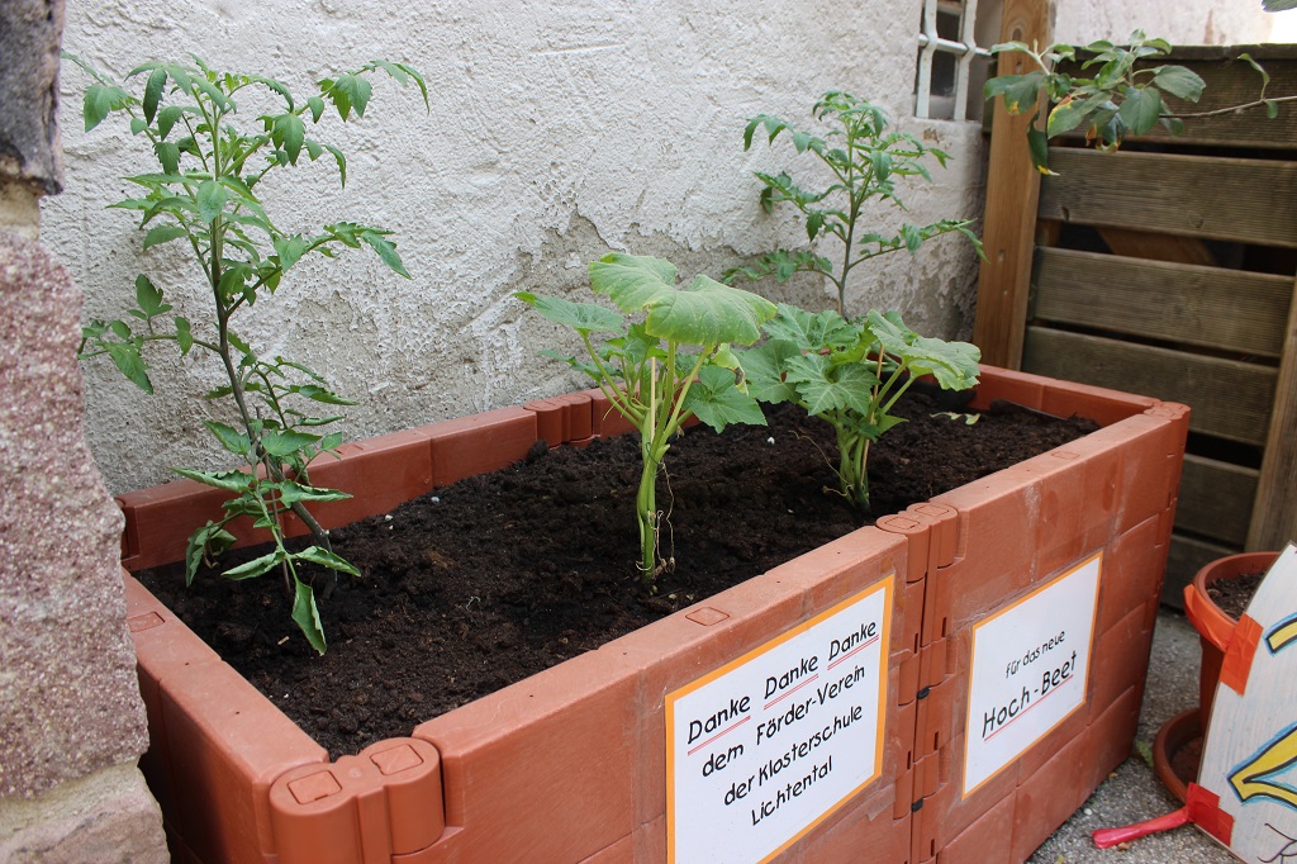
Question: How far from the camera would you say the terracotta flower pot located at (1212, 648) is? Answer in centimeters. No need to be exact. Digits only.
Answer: 150

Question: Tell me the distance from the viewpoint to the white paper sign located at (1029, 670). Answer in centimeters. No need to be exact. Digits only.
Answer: 139

